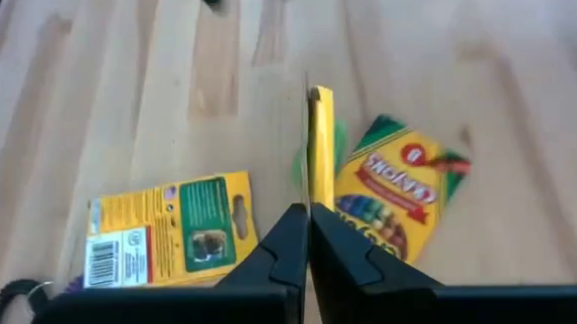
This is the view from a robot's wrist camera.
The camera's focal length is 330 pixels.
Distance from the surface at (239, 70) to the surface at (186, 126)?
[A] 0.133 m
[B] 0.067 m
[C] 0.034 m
[B]
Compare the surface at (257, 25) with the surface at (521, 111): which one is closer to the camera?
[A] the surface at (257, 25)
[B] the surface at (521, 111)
[B]
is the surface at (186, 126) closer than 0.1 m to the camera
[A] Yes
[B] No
[B]
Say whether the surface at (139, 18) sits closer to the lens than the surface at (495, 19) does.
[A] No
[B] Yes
[A]
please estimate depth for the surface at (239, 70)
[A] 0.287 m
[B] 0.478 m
[A]
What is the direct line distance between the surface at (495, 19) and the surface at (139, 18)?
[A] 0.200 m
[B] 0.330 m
[B]
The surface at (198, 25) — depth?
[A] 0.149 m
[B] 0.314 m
[B]
